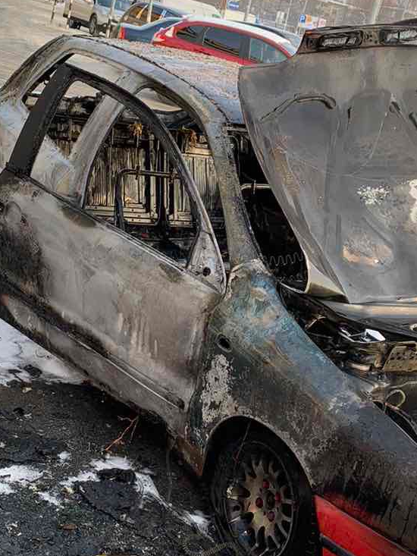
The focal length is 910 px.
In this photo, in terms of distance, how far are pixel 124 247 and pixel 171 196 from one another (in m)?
0.62

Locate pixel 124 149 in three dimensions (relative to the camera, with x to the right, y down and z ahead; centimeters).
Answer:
(-44, -67, 479)

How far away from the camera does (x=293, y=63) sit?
4063mm

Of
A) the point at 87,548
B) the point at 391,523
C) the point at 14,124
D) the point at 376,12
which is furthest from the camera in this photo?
the point at 376,12

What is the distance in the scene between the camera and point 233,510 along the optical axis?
3609 mm

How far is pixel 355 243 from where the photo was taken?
3965mm

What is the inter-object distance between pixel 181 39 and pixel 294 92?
15.1 meters

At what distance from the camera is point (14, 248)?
15.7ft

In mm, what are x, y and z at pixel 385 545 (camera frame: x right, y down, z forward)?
(577, 873, 2937)

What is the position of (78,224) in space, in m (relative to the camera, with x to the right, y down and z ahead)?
(-0.63, -0.26, 4.41)

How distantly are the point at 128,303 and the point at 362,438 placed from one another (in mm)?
1425

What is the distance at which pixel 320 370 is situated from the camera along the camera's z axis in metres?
3.23

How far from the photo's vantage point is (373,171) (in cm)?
421

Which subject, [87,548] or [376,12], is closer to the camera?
[87,548]

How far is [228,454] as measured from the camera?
3.63 meters

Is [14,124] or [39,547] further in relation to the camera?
[14,124]

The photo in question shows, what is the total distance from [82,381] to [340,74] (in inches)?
82.6

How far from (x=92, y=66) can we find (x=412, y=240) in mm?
1862

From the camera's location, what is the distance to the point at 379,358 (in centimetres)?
359

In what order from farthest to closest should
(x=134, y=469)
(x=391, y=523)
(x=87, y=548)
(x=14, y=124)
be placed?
(x=14, y=124) > (x=134, y=469) > (x=87, y=548) > (x=391, y=523)

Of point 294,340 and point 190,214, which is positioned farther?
point 190,214

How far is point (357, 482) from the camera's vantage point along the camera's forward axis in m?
3.00

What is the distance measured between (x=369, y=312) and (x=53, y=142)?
2075mm
